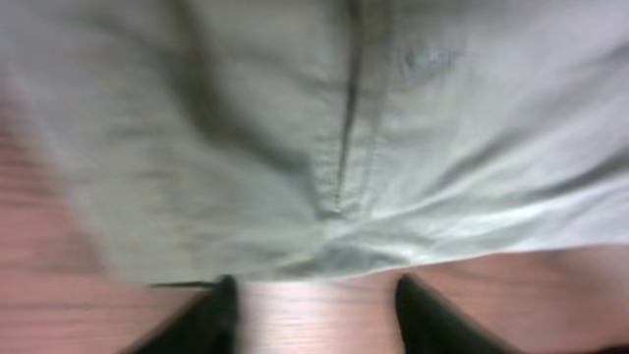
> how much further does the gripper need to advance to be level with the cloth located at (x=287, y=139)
6.7 centimeters
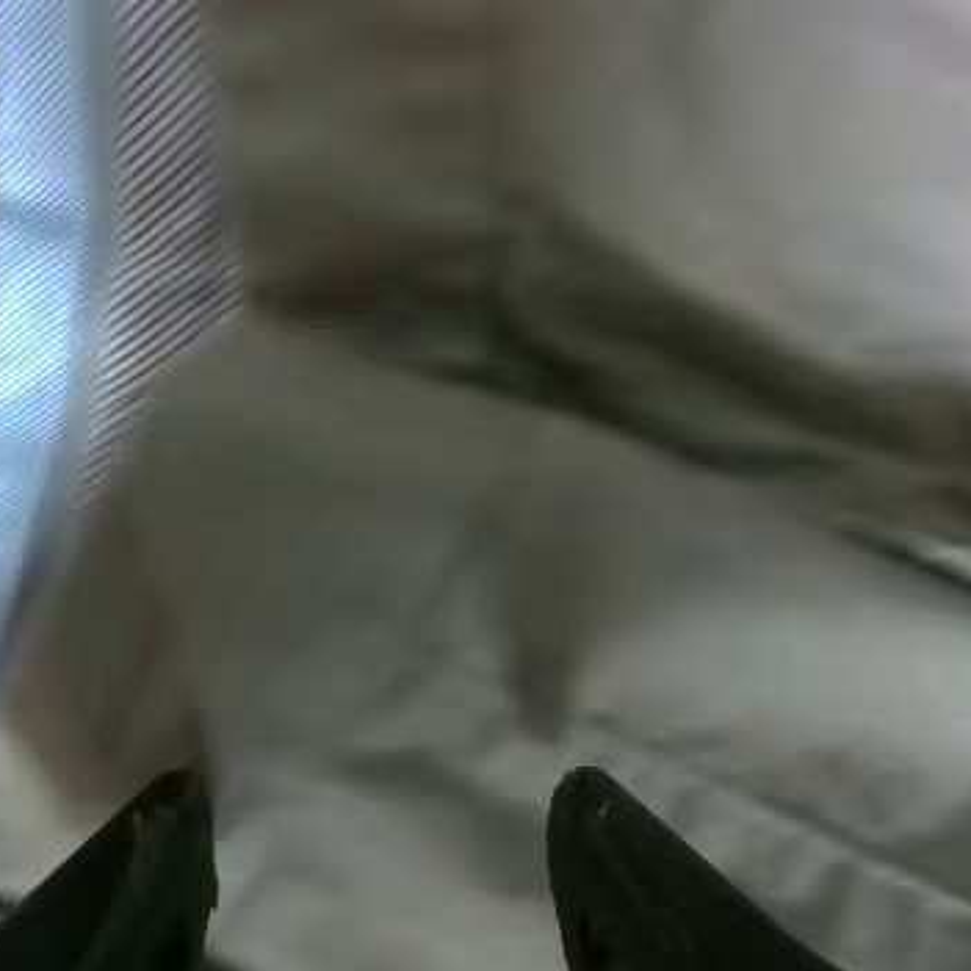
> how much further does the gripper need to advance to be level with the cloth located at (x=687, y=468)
6.0 centimeters
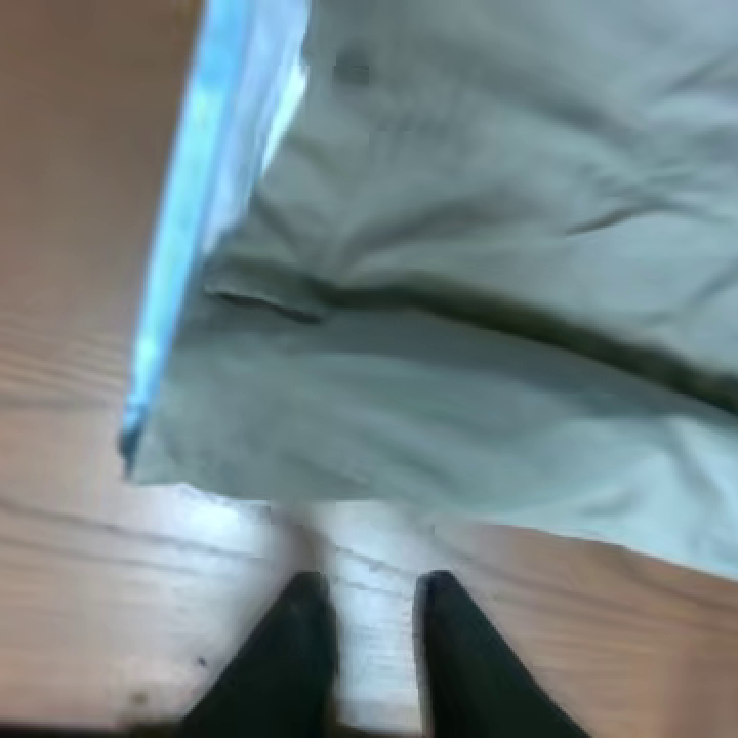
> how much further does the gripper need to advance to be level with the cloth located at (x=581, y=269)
23.9 centimeters
